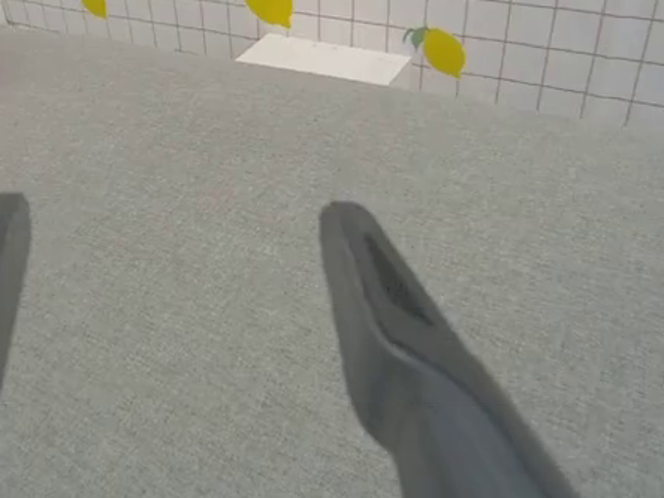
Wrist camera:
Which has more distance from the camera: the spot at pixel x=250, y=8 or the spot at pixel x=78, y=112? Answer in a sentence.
The spot at pixel x=250, y=8 is more distant.
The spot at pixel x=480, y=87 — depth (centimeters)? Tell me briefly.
Looks like 98.9 cm.
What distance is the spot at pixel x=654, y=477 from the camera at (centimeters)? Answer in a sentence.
The depth is 27.2 cm.
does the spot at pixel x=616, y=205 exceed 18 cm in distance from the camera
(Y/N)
Y.
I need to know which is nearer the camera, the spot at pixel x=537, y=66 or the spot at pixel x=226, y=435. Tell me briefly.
Should be the spot at pixel x=226, y=435.
